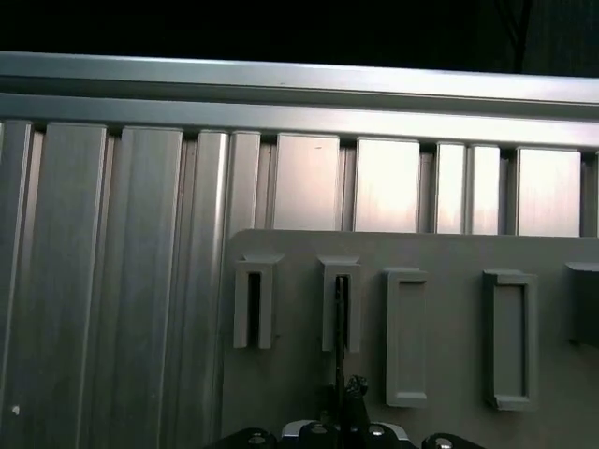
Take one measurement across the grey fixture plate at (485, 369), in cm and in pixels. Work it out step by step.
True size ≈ 16.3 cm
Edge pixels: (222, 335), (572, 343)
Size in pixels = √((572 − 222)² + (343 − 335)²) = 350 px
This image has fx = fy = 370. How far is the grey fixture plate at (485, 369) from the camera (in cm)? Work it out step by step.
Depth = focal length × true size / size in pixels = 370 × 16.3 / 350 = 17.2 cm
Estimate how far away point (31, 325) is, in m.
0.174
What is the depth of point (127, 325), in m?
0.174
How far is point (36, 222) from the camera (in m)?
0.175
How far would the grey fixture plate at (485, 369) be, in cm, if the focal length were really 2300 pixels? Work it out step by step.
Depth = focal length × true size / size in pixels = 2300 × 16.3 / 350 = 107.1 cm
